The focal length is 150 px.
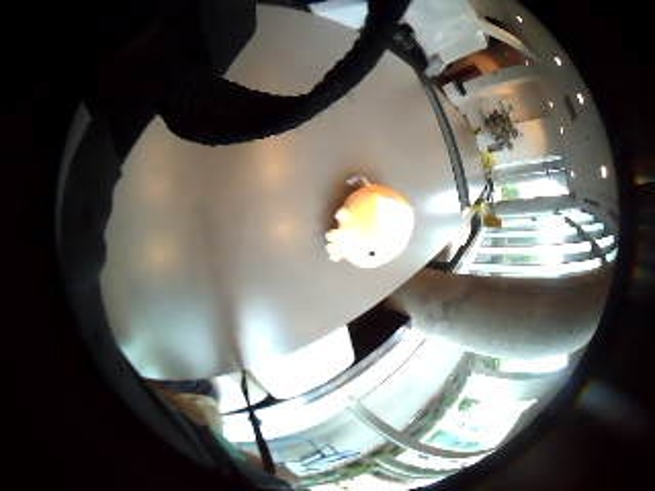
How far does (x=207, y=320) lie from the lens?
0.438ft

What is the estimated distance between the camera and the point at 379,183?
22.6 cm

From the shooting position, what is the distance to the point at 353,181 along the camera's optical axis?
0.20 m

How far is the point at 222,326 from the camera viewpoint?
144 mm

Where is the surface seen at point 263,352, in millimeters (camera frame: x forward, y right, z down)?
(179, -102, 172)

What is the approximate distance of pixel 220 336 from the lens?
14.3cm

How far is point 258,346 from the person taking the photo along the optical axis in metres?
0.17

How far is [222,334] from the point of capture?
14.5 cm

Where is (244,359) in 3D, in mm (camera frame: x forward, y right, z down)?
(165, -129, 180)

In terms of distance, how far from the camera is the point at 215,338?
0.460ft

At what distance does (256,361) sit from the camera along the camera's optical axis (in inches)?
6.88
